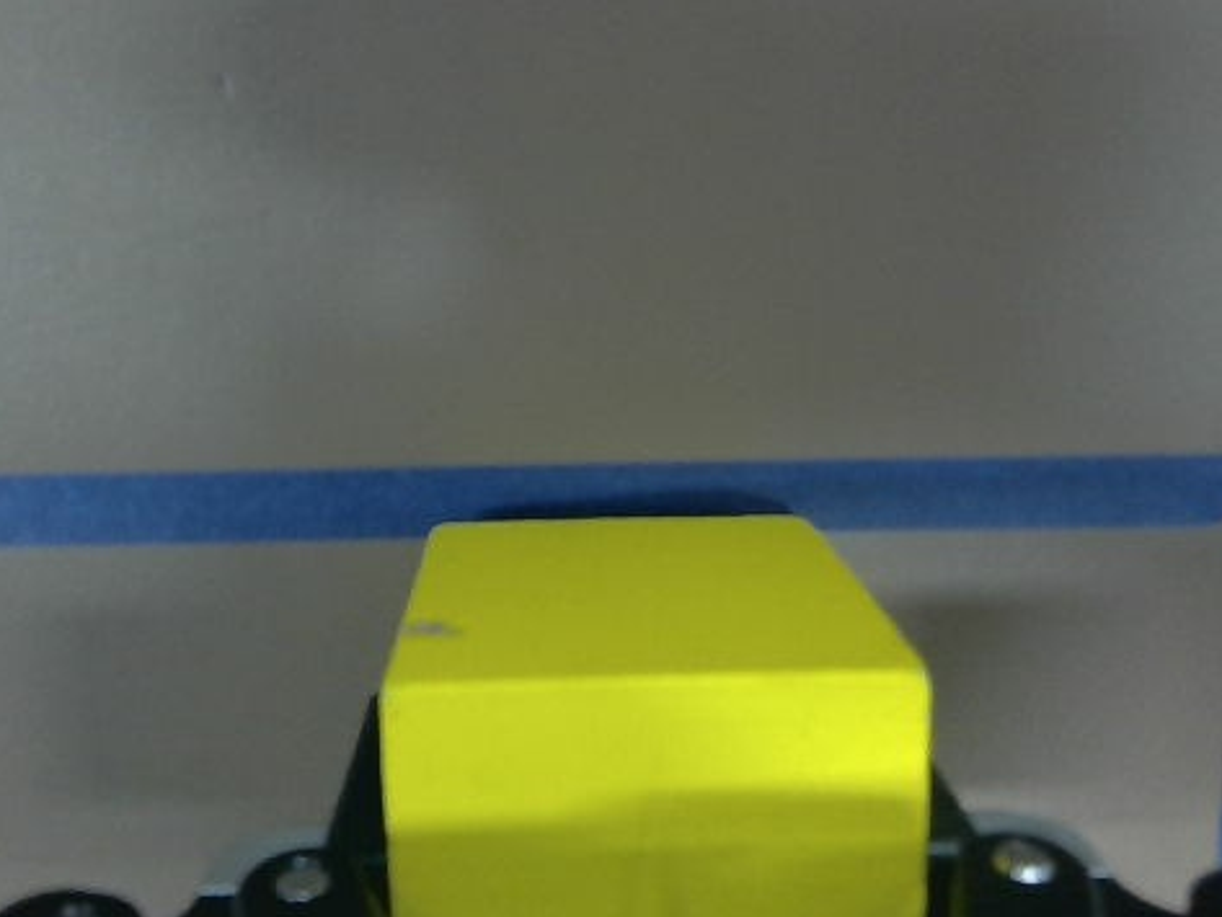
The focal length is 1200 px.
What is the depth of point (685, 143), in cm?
15.6
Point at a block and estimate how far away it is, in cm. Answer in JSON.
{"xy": [660, 721], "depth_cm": 10.9}
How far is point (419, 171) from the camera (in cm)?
15.6
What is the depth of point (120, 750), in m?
0.168
